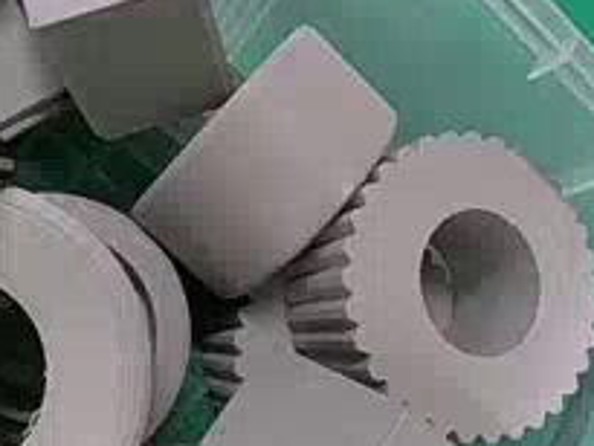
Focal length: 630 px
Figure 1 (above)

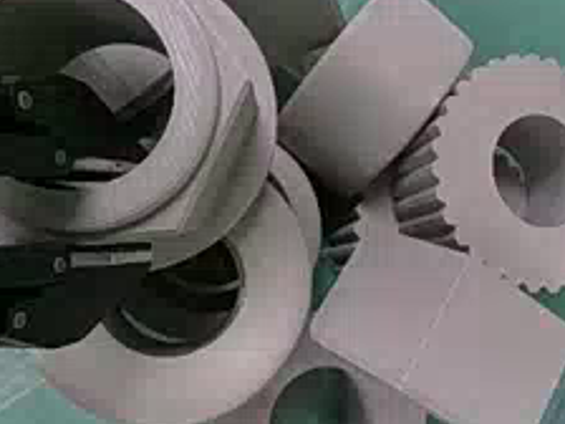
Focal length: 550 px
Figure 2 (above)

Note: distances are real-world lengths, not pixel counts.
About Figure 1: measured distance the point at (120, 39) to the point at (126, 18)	0.8 cm
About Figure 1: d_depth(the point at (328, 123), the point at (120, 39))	3.1 cm
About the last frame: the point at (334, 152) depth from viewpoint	23.9 cm
